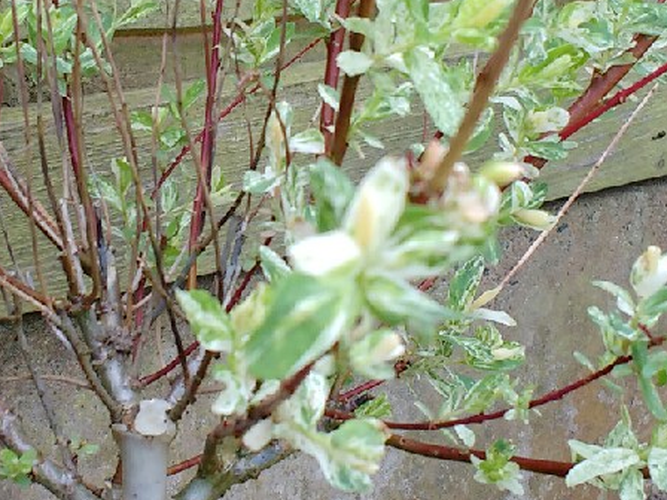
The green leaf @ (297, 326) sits 490 mm from the camera.
